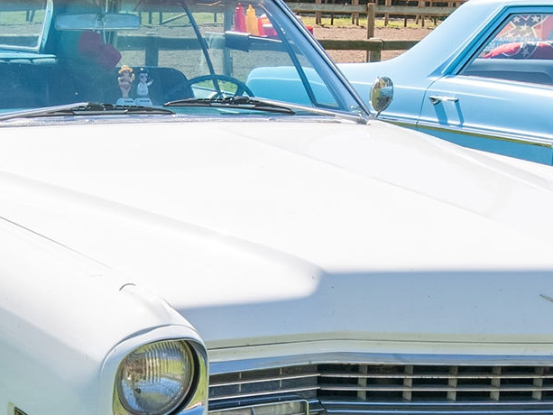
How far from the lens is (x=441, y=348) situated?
8.10 feet

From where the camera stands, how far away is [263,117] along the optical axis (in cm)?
391

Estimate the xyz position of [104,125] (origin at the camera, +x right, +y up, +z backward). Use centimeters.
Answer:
(-50, 24, -354)

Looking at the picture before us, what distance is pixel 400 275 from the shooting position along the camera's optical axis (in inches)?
98.0

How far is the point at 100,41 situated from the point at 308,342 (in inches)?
68.8

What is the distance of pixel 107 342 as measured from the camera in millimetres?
2149

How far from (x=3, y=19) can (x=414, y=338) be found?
193cm

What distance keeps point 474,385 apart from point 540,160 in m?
3.84

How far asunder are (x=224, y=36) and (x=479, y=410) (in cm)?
204

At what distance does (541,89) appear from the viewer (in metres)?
6.43

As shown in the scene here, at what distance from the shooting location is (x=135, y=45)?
390cm

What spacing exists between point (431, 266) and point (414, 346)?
18 cm

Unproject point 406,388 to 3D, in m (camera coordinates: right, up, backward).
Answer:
(0.26, -0.37, -2.47)

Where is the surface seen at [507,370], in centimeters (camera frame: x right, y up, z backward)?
(48, -34, -255)

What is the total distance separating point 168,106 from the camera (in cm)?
380

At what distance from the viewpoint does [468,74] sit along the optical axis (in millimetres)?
6922

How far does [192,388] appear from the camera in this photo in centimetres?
220

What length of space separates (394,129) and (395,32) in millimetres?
25188
